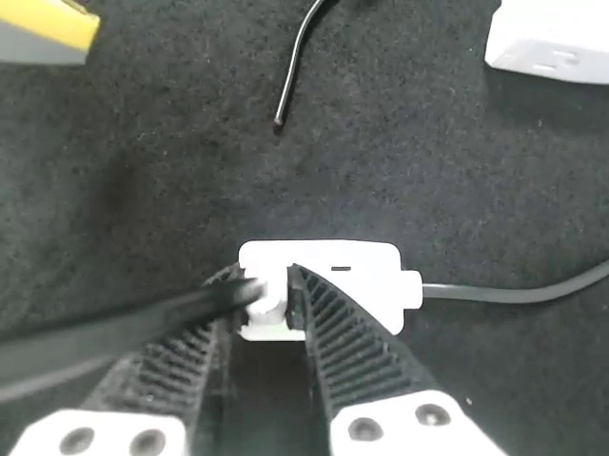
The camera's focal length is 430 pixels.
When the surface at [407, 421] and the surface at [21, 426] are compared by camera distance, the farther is the surface at [21, 426].
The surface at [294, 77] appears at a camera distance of 15.5 cm.
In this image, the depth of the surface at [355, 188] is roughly 15.1 cm.
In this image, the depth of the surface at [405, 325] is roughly 14.5 cm.
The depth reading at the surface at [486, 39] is 15.9 cm.
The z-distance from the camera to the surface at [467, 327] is 14.5 cm.
